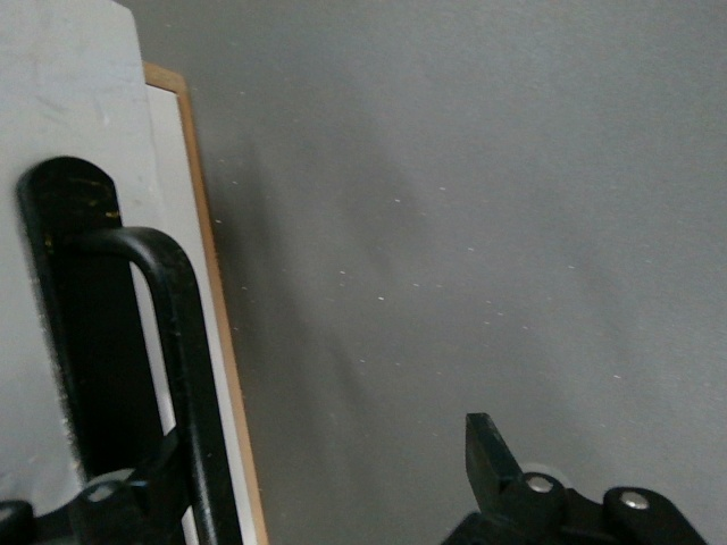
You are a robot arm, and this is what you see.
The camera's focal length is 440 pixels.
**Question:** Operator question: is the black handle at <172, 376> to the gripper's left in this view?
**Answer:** Yes

